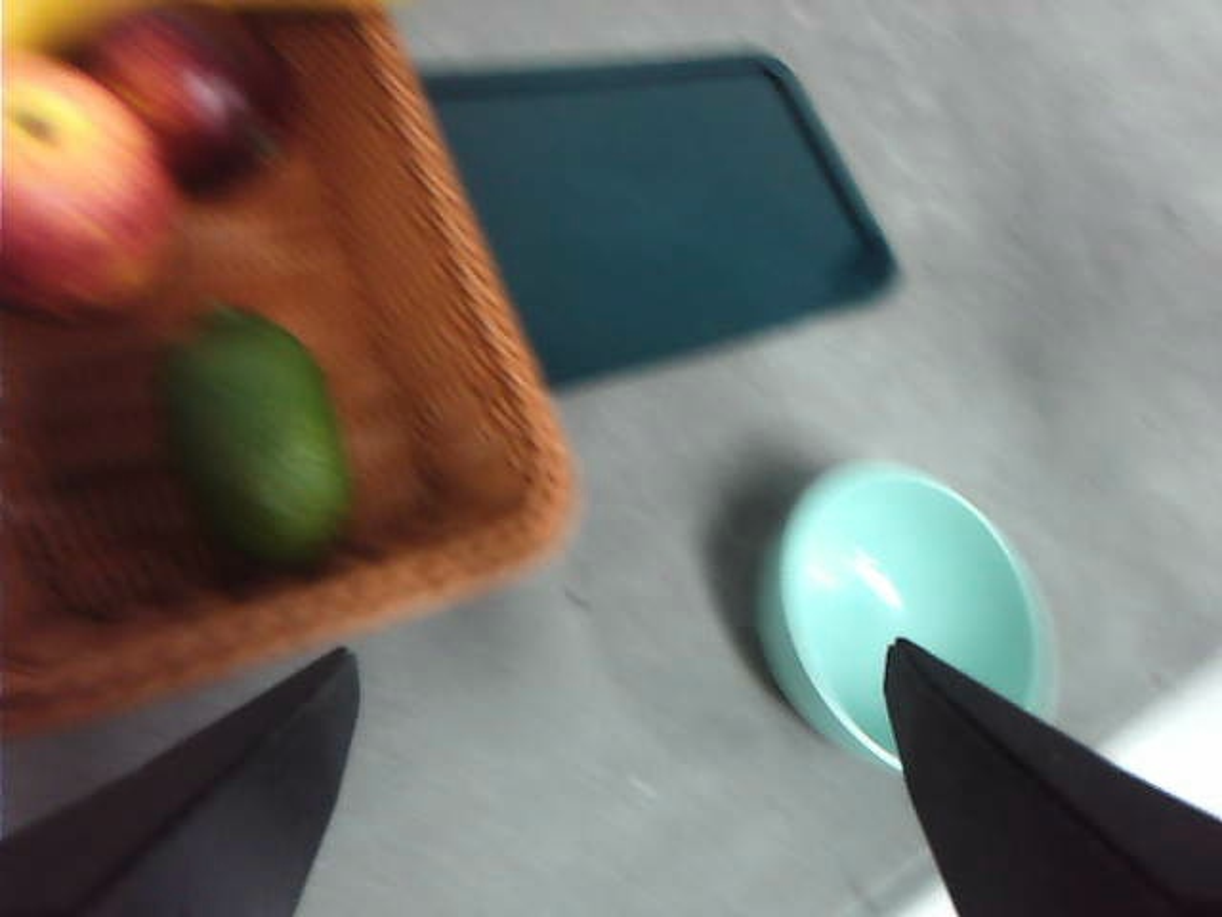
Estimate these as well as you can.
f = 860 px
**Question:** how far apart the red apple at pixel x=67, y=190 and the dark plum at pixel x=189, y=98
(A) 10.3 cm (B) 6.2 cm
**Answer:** B

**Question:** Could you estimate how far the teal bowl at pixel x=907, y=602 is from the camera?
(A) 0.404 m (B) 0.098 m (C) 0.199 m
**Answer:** A

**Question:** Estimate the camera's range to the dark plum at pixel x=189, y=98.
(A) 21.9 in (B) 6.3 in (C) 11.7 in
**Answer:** C

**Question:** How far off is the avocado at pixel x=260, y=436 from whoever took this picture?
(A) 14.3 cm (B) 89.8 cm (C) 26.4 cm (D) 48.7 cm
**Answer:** C

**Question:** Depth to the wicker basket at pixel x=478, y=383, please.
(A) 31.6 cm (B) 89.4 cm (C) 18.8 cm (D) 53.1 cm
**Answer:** A

